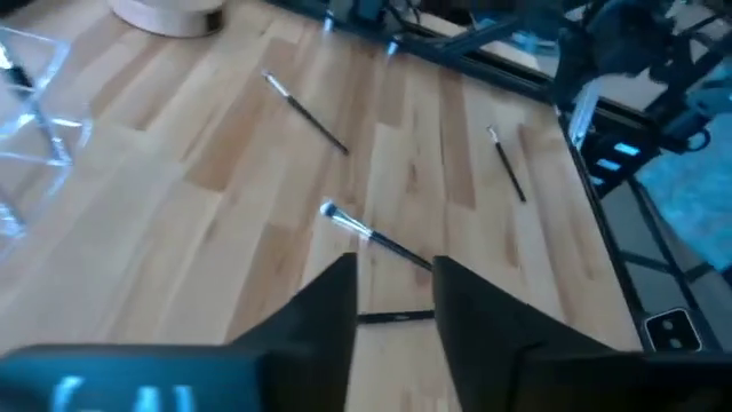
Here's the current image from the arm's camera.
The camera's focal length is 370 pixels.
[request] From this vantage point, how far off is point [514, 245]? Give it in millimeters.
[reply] 413 millimeters.
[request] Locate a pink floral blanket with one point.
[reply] No pink floral blanket in view, so I can't say.
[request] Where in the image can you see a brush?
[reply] [375, 234]
